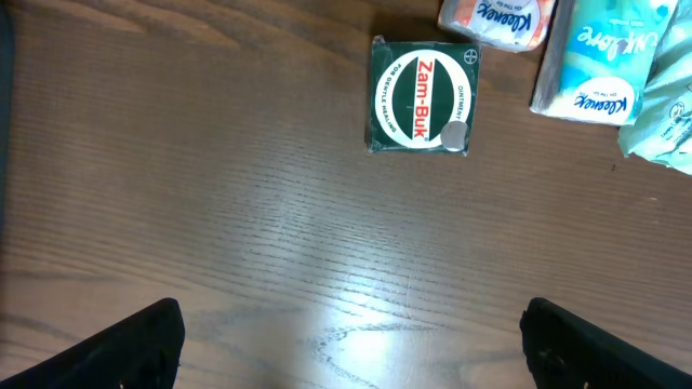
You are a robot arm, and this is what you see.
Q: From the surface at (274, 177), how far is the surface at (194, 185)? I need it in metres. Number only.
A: 0.057
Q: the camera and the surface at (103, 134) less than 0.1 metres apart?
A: No
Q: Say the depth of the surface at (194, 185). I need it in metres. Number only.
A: 0.246
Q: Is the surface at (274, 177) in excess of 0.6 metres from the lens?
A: No
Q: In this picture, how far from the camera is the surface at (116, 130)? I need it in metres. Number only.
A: 0.237
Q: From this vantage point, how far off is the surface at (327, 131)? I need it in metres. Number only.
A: 0.232
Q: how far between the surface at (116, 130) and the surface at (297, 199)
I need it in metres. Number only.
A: 0.132
